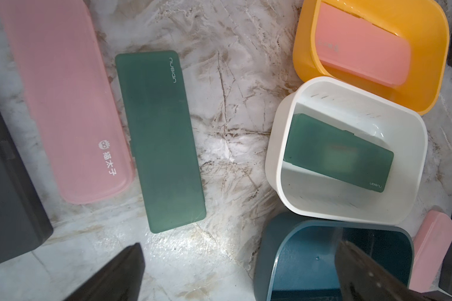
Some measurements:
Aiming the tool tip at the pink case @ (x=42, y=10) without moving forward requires 19.9 centimeters left and 10.8 centimeters up.
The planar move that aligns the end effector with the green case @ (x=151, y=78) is 10.0 centimeters left and 4.6 centimeters up.
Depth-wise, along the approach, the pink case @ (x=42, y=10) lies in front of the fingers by 17.4 centimeters.
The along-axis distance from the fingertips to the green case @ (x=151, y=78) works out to 16.9 centimeters.
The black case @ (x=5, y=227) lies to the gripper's left.
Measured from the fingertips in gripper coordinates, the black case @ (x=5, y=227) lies 22.8 centimeters left, 6.9 centimeters down and 7.5 centimeters forward.
